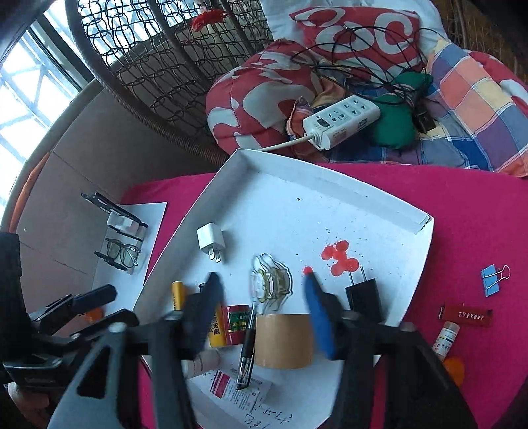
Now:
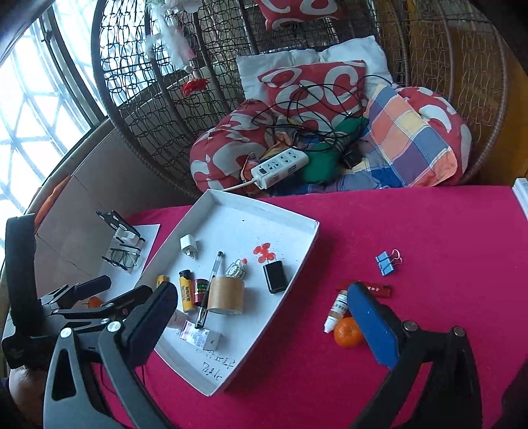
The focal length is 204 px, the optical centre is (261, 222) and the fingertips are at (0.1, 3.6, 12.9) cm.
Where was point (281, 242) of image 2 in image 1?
[367, 241]
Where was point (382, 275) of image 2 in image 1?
[486, 296]
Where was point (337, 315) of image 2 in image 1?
[441, 358]
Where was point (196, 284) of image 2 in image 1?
[229, 314]
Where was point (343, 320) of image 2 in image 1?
[446, 365]
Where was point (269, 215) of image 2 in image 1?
[341, 192]
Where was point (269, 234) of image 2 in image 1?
[344, 225]
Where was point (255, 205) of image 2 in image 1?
[318, 175]
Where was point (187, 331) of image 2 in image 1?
[223, 386]
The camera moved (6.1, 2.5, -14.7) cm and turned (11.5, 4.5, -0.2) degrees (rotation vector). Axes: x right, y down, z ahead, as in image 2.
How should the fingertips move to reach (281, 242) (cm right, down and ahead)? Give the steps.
Same point in image 1: (367, 241)
Lens distortion: too large to triangulate
Depth ~ 33.8 cm
Right of the camera = (x - centre x) * depth / focal length = (281 - 261) * 33.8 / 204 = 3.3 cm
Down from the camera = (y - centre y) * depth / focal length = (242 - 222) * 33.8 / 204 = 3.3 cm
Offset = (right, down, depth) - fingertips = (3.3, 3.3, 33.8) - (0.1, 3.6, 12.9) = (3.2, -0.3, 20.9) cm
Between the fingers? no
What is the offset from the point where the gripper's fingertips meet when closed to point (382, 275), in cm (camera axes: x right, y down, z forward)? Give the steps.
Same point in image 1: (486, 296)
Lens distortion: too large to triangulate
Depth ~ 24.9 cm
Right of the camera ~ 17.5 cm
Down from the camera ~ 7.6 cm
Offset = (right, down, depth) - fingertips = (17.5, 7.6, 24.9) - (0.1, 3.6, 12.9) = (17.4, 4.0, 12.0) cm
Between the fingers? no
